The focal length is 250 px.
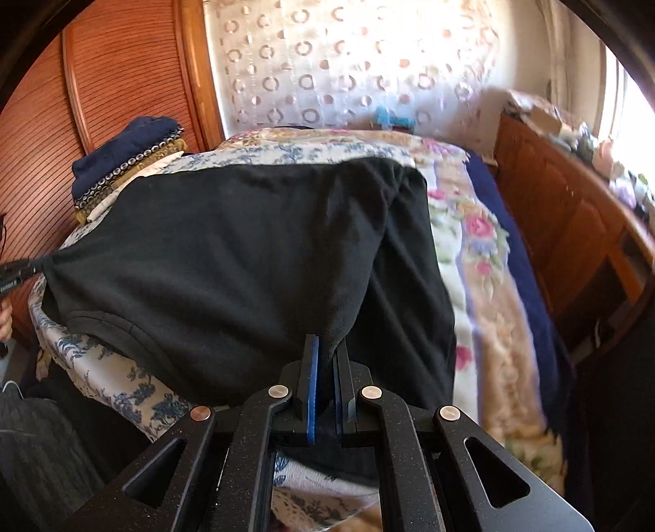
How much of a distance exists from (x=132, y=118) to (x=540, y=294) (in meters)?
1.490

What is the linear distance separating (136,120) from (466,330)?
0.848 meters

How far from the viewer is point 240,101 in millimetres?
1627

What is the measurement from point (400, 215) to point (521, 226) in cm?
137.3

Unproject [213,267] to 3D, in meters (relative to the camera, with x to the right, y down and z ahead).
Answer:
(-0.089, -0.017, 0.196)

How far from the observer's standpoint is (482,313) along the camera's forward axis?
42.6 centimetres

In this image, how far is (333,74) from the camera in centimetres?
135.3

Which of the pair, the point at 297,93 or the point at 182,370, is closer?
the point at 182,370

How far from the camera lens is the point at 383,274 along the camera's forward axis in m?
0.188

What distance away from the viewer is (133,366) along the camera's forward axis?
0.155 meters

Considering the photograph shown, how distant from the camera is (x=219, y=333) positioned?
158 millimetres

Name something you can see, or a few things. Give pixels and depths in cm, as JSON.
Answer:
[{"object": "black garment", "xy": [229, 254], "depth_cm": 20.8}, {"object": "flowered blanket", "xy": [483, 262], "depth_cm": 51.4}]

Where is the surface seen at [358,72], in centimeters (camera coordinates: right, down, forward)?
(23.7, -147.7, 130.7)

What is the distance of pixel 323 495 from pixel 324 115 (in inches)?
80.44

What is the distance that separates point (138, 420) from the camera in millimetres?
128

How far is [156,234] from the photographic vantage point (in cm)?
23.5

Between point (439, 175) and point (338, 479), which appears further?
point (439, 175)

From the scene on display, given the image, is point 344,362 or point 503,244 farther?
point 503,244
